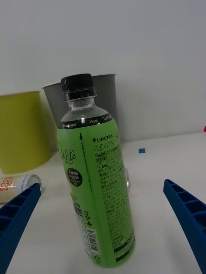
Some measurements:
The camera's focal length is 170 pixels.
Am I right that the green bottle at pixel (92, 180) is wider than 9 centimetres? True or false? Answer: False
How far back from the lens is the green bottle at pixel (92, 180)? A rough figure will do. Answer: 0.15 metres
